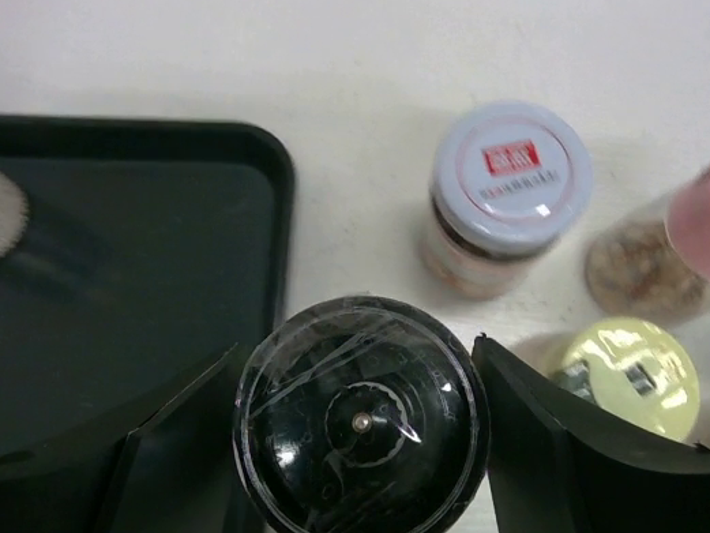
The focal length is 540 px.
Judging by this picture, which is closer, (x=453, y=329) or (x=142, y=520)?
(x=142, y=520)

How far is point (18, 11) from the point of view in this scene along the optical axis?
0.361m

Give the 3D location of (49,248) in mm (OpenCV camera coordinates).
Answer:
(-173, -10, 311)

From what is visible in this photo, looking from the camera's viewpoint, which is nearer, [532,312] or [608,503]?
[608,503]

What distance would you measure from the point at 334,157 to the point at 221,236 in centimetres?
8.0

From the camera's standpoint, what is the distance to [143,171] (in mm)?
322

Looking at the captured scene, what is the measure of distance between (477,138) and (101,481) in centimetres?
18.2

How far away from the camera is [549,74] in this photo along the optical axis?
0.328m

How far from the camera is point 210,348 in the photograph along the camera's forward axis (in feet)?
0.949

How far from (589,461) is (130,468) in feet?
0.211

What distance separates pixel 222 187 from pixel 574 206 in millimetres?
198

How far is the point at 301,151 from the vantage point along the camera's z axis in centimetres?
32.1

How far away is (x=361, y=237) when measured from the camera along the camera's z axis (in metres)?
0.303

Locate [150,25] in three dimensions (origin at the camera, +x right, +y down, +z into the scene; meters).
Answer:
(-0.131, -0.155, 0.353)

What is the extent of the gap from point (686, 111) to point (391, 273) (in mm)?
206

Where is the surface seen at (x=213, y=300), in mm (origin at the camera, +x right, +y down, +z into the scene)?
(-77, 19, 297)

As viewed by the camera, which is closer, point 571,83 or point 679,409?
point 679,409

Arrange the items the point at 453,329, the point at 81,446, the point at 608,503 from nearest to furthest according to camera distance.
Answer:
the point at 608,503 → the point at 81,446 → the point at 453,329

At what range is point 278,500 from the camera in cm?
12.2

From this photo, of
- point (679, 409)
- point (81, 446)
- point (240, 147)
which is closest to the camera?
point (81, 446)

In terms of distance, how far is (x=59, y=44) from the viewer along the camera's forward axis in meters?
0.352

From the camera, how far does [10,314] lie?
30.1 centimetres

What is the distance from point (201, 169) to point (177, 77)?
67 millimetres
